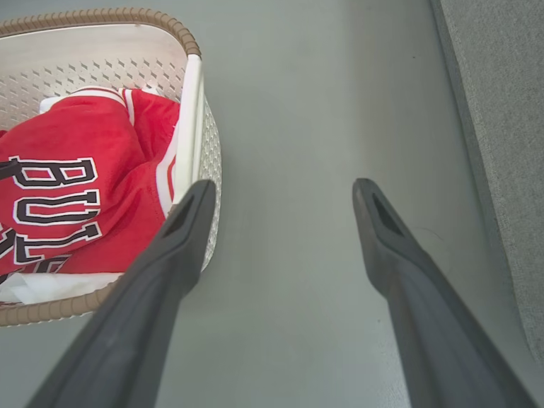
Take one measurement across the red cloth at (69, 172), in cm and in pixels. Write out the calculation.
Actual size ≈ 14.9 cm
Endpoints: (62, 272), (76, 92)
Size in the image = √((76 - 62)² + (272 - 92)²) = 181 px
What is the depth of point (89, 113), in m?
0.281
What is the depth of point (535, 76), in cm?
17.0
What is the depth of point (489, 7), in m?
0.210
